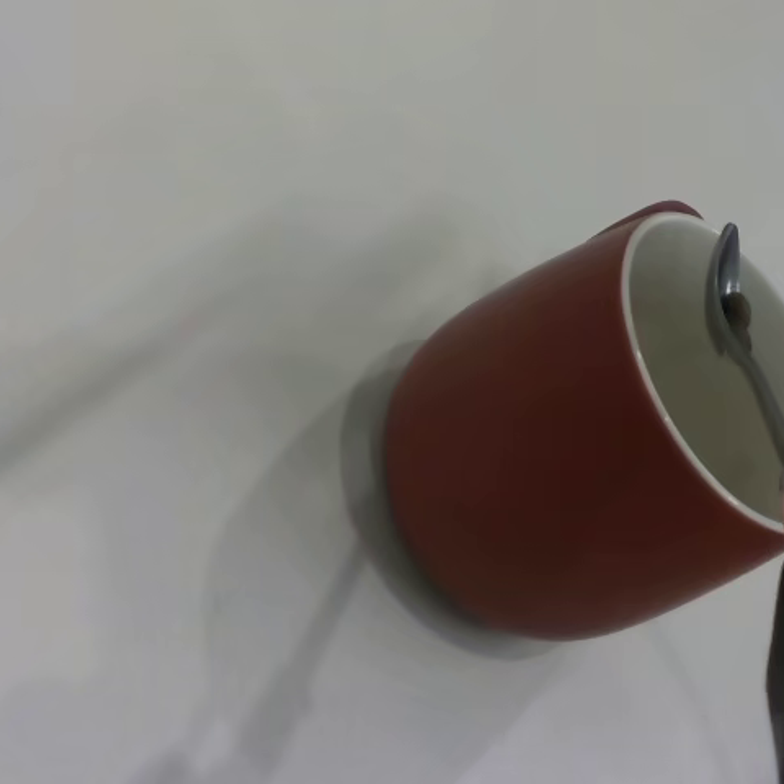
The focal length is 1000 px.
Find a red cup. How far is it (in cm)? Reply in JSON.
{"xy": [554, 502], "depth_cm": 21.6}
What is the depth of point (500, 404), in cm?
22.2
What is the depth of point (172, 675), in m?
0.203
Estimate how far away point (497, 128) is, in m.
0.361
